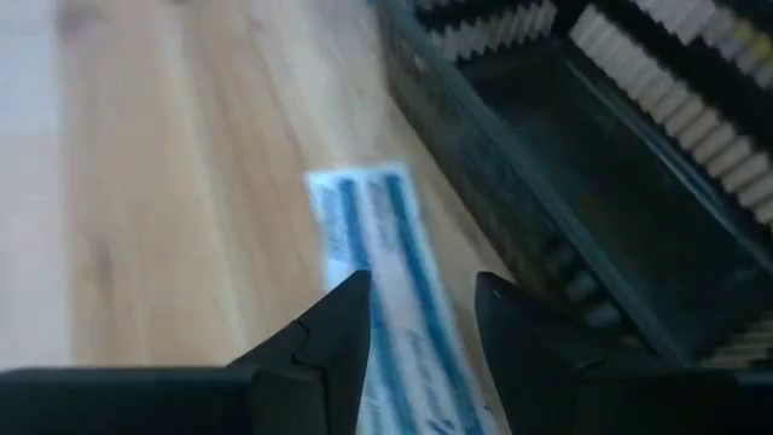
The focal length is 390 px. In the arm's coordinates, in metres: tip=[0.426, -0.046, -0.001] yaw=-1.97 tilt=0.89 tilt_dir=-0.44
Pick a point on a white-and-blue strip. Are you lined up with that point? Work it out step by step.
White-and-blue strip: pixel (376, 253)
Going straight down, the gripper lands at: (421, 297)
Error right in the picture ≈ -0.013 m
Error up in the picture ≈ 0.014 m
Picture right, in the arm's axes = (cos(yaw), sin(yaw)) = (cos(-1.97), sin(-1.97)) = (-0.389, -0.921)
Picture up, in the arm's axes = (-sin(yaw), cos(yaw)) = (0.921, -0.389)
Move = error right · picture right + error up · picture up = -0.013 · (-0.389, -0.921) + 0.014 · (0.921, -0.389) = (0.018, 0.007) m
New position = tip + move = (0.426, -0.046) + (0.018, 0.007) = (0.444, -0.039) m
Length of the move = √(0.018² + 0.007²) = 0.019 m
Lined up (within 0.02 m)? 0.019 < 0.02, so yes
